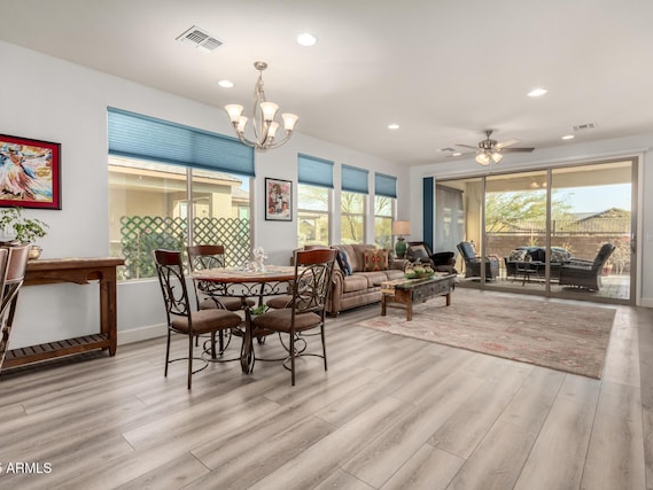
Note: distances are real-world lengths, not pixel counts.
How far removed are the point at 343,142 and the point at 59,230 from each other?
13.6 ft

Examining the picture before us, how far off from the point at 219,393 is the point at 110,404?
66 centimetres

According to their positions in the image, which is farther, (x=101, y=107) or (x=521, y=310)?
(x=521, y=310)

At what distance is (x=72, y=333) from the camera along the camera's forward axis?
10.7 feet

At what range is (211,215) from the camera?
434cm

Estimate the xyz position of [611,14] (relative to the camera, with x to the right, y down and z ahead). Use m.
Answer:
(1.96, -1.59, 2.33)

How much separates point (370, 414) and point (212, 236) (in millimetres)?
3006

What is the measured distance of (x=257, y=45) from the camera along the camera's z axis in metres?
2.82

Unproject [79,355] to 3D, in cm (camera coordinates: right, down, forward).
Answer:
(-220, 98, 318)

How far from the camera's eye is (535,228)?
20.7 ft

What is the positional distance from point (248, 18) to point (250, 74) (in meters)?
0.88

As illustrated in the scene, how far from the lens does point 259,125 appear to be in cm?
465

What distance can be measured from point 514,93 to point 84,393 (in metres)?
4.71

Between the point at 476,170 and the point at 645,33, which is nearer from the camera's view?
the point at 645,33

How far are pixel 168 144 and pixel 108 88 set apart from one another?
0.71 m

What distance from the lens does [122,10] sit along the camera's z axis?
242cm

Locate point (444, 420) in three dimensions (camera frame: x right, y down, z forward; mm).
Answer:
(690, 1019, 2000)

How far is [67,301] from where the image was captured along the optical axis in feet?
10.6

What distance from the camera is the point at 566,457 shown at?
1647mm

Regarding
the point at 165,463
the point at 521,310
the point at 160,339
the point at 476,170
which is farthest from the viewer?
the point at 476,170

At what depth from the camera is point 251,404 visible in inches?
88.0

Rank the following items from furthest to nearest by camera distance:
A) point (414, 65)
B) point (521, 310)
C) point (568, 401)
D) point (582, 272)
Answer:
point (582, 272)
point (521, 310)
point (414, 65)
point (568, 401)

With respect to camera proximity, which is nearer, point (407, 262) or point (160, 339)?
point (160, 339)
